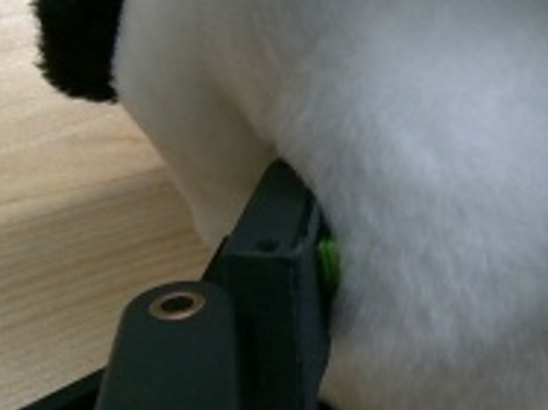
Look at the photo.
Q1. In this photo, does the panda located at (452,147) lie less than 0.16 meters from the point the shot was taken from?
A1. yes

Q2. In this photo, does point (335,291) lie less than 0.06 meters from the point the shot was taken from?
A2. no

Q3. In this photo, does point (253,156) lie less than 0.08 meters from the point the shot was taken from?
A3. no

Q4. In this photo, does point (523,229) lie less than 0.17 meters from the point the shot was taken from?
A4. yes

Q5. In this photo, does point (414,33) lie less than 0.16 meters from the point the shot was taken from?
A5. yes

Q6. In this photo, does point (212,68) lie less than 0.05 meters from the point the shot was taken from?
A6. no

